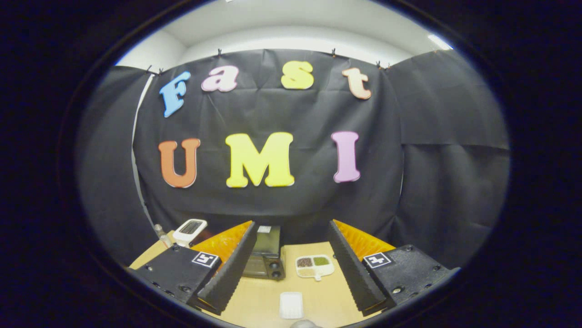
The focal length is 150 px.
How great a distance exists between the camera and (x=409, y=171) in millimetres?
712

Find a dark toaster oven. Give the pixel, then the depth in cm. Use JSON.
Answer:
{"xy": [266, 257], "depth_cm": 35.7}

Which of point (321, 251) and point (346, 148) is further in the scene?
point (346, 148)

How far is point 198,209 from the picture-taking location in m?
0.65

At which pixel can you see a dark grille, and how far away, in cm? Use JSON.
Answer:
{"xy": [190, 230], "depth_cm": 48.5}

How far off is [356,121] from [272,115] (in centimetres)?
46.4

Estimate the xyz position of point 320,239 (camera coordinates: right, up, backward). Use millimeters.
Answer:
(149, -491, -745)

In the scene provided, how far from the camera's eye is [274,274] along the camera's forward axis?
32.7cm

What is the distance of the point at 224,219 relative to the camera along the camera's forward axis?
67.5 cm

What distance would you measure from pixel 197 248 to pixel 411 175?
1.01 metres

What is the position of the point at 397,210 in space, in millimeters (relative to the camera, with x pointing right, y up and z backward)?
(705, -349, -779)

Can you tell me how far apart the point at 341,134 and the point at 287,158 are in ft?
1.05

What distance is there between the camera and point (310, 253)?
0.59 m

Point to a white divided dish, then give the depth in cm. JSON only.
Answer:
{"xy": [314, 266], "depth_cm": 47.6}

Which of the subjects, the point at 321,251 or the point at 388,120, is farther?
the point at 388,120

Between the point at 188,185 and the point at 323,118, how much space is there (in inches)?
33.42

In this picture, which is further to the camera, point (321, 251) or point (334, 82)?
point (334, 82)

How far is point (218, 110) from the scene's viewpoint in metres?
0.66

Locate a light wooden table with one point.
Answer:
(268, 296)

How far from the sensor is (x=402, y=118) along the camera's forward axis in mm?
721

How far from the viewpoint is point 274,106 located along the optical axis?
70.7 centimetres

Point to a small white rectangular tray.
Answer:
[291,304]
